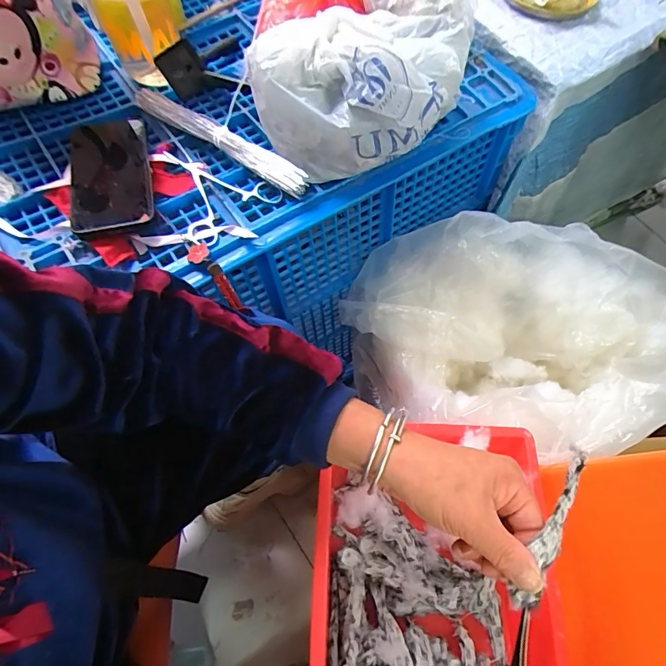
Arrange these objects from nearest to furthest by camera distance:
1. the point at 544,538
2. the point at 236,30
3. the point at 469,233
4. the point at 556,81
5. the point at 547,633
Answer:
1. the point at 544,538
2. the point at 547,633
3. the point at 469,233
4. the point at 556,81
5. the point at 236,30

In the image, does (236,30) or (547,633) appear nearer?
(547,633)

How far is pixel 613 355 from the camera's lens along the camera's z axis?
0.58 m

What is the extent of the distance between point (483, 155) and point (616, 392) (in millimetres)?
367

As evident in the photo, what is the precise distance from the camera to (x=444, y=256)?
52.0 centimetres

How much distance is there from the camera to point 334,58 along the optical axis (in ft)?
1.42

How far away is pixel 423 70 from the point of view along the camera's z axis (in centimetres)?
45.2

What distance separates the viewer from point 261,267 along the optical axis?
1.630ft

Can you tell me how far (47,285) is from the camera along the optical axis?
10.19 inches

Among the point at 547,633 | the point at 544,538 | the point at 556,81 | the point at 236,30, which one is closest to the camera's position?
the point at 544,538

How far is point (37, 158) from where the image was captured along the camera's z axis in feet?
1.73

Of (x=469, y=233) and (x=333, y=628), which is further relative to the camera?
(x=469, y=233)

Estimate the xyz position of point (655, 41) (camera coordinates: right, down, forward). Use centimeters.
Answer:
(44.1, -39.3, 56.9)

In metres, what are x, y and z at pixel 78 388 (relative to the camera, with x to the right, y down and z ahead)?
(-0.172, 0.041, 0.302)

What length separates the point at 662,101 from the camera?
73.5cm

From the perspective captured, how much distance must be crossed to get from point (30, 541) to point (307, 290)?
1.301 ft

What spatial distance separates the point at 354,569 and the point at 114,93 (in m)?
0.65

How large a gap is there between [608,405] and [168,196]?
0.58 metres

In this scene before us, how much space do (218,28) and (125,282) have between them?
0.48 metres

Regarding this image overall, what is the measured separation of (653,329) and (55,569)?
2.468 feet

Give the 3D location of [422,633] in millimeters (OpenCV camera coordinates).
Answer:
(99, 331, 416)

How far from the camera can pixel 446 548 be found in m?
0.45

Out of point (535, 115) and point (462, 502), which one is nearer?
point (462, 502)
